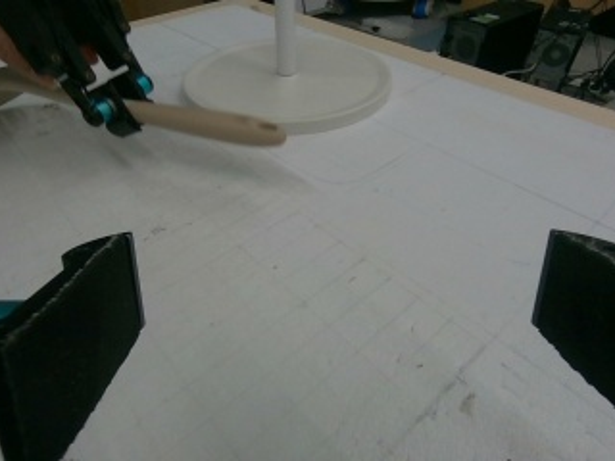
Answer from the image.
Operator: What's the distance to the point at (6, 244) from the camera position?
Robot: 25 centimeters.
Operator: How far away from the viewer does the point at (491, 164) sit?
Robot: 32 centimeters.
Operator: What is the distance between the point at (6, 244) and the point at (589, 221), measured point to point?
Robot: 37 centimeters.
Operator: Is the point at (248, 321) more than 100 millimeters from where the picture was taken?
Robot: Yes.
